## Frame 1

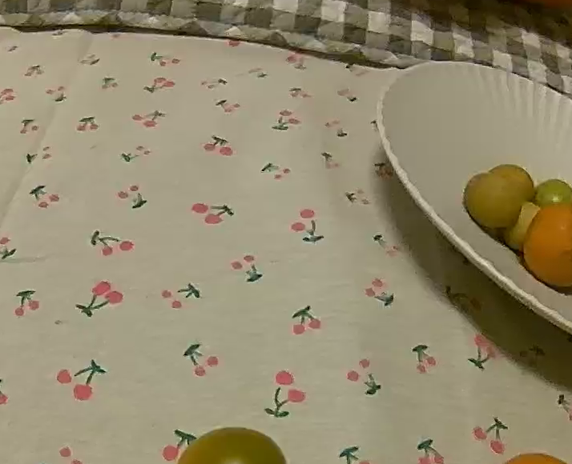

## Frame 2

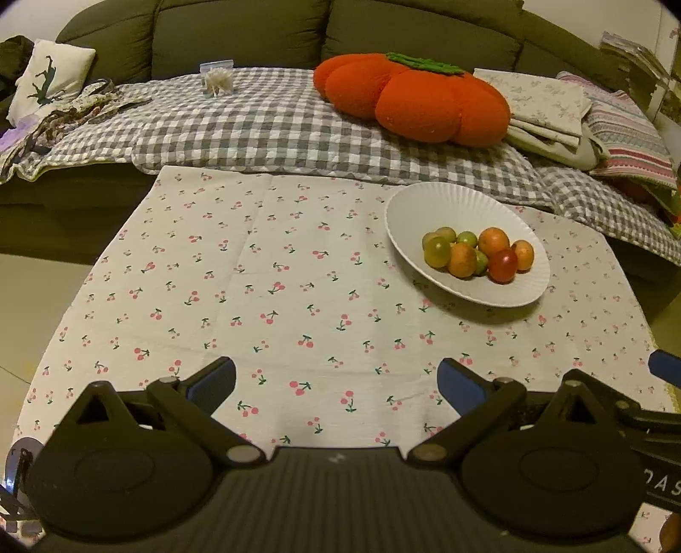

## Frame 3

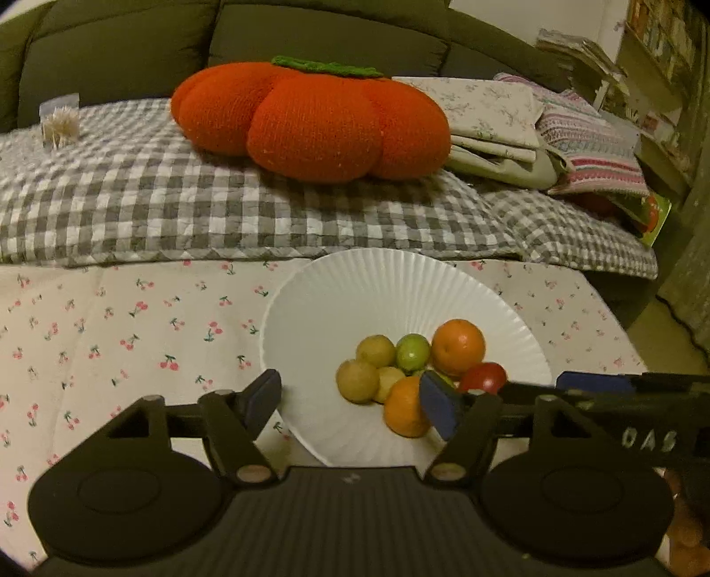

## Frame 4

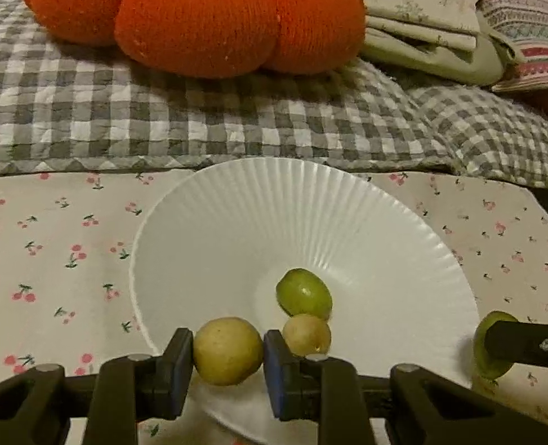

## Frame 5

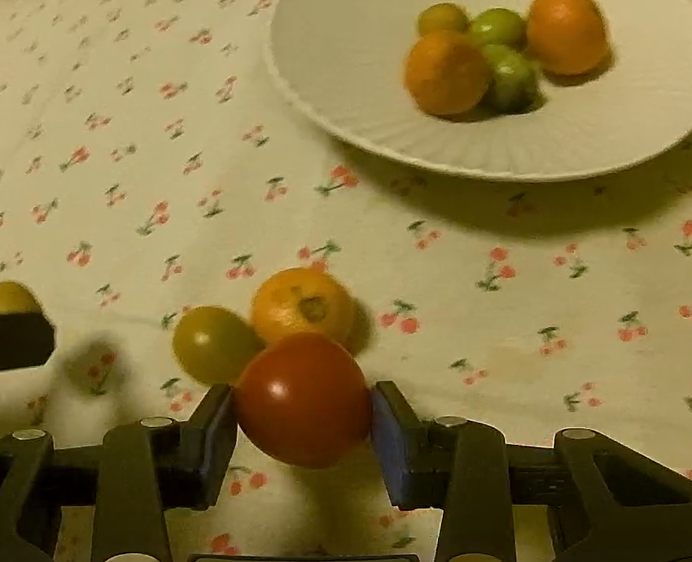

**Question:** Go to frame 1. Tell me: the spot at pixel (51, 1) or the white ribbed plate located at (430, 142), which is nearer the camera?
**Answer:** white ribbed plate located at (430, 142)

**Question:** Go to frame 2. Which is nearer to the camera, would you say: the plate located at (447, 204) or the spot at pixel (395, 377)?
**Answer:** spot at pixel (395, 377)

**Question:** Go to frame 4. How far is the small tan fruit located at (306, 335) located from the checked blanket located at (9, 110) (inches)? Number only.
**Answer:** 11.0

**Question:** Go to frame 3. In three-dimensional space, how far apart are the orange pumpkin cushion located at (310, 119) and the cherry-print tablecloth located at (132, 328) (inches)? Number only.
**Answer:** 9.3

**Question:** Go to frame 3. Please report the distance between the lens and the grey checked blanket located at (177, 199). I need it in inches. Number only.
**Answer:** 10.9

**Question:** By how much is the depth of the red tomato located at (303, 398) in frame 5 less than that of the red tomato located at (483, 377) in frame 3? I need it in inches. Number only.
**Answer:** 2.7

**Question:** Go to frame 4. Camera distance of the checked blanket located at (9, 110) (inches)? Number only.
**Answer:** 10.9

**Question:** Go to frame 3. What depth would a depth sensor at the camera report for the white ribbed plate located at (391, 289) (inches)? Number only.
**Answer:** 11.2

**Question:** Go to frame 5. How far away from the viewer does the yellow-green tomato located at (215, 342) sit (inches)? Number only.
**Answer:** 7.9

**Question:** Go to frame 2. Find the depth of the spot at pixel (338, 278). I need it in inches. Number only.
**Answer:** 13.3

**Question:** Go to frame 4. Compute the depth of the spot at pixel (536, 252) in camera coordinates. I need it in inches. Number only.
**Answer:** 15.1

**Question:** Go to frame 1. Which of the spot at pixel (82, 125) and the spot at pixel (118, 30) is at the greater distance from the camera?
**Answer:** spot at pixel (118, 30)

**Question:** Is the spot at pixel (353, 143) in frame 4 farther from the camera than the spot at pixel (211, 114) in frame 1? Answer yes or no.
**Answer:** yes

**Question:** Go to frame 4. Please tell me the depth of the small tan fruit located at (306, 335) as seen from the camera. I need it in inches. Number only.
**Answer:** 8.9

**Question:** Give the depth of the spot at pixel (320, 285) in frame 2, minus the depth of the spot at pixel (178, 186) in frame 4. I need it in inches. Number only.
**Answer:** 2.7

